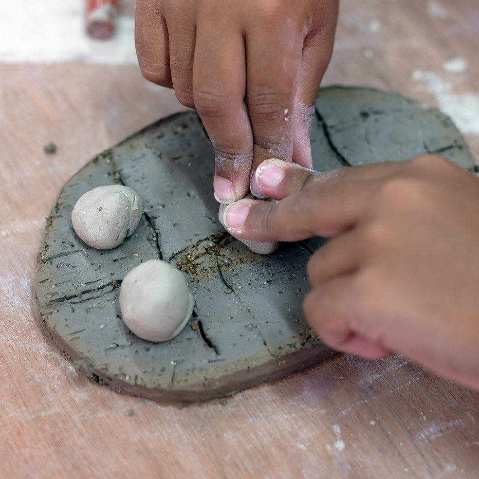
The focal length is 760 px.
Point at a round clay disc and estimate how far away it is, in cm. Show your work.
Position in the image: (208, 256)
Edges: (66, 352), (433, 108)
Span in pixels = √((433 - 66)² + (352 - 108)²) = 441 px
True span ≈ 17.2 cm
Depth = focal length · true span / span in pixels = 760 · 17.2 / 441 = 29.6 cm
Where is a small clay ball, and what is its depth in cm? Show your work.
Position in the image: (155, 301)
Edges: (149, 261), (162, 341)
Span in pixels = √((162 - 149)² + (341 - 261)²) = 81 px
True span ≈ 2.9 cm
Depth = focal length · true span / span in pixels = 760 · 2.9 / 81 = 27.2 cm
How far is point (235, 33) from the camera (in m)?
0.267
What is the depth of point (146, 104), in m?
0.372
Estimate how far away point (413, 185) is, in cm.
24.2
